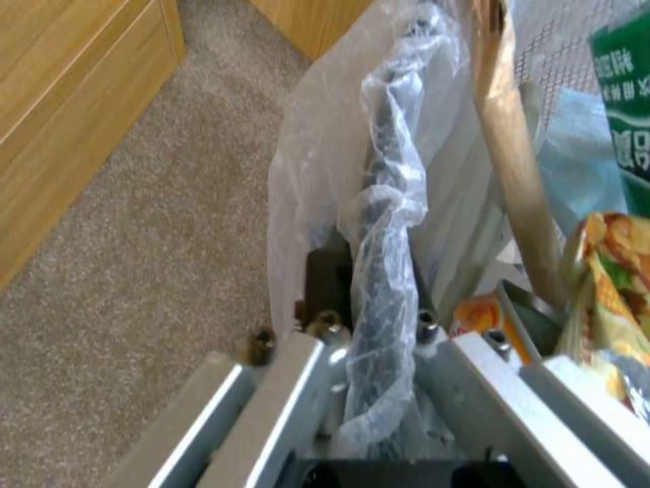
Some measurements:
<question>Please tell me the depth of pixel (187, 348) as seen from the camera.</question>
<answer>288 mm</answer>
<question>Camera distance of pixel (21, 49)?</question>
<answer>232 mm</answer>
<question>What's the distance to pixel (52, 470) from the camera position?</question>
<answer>257 mm</answer>
